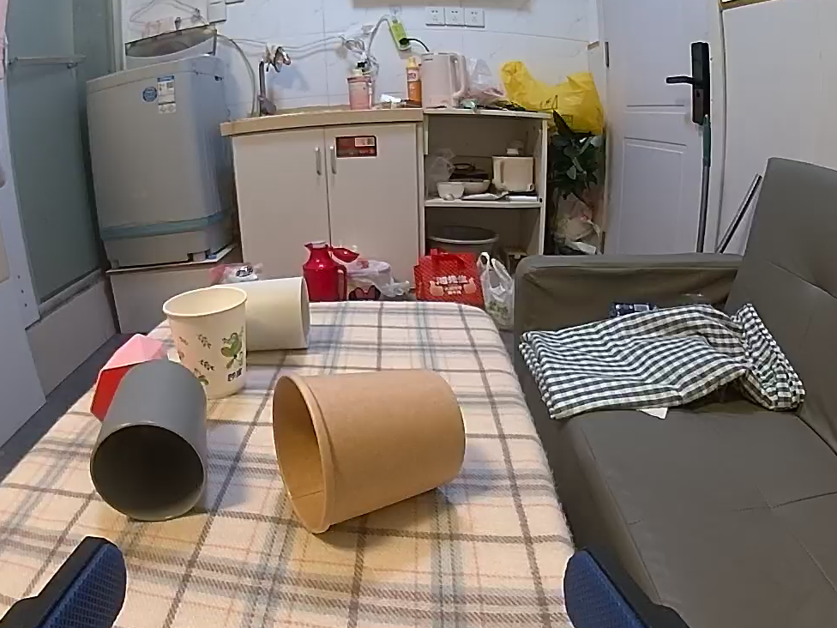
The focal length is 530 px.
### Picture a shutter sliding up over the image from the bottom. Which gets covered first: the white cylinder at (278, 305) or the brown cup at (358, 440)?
the brown cup

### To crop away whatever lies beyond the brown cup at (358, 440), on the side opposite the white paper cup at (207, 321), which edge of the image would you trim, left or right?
right

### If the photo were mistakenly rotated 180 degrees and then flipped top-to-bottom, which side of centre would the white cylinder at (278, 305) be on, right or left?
right

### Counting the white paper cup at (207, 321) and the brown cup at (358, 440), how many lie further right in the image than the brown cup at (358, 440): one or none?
none

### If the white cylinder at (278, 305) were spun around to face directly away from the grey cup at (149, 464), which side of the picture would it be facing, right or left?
right

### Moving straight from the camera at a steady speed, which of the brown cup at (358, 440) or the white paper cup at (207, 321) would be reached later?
the white paper cup

